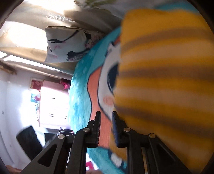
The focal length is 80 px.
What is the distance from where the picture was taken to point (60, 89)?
1588 mm

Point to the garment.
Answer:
[167,80]

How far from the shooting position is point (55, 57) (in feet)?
1.23

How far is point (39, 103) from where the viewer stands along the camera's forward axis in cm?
132.0

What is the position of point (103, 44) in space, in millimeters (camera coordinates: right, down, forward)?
(-11, -194, 301)

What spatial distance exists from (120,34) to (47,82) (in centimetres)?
175.1

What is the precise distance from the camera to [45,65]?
1.779 ft

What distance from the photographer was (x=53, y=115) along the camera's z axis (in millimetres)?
1490

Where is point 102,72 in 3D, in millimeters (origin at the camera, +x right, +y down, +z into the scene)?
(-11, -60, 254)

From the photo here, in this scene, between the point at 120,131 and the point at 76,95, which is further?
the point at 76,95

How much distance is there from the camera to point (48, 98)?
144.1 cm

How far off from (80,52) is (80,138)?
40.6 centimetres

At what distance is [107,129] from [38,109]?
1.86m

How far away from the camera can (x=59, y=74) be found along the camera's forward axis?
3.696 feet

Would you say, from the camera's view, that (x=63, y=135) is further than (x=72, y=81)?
No

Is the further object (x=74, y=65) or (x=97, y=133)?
(x=74, y=65)

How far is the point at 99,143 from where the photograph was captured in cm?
18.9

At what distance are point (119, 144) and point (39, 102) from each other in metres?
1.89
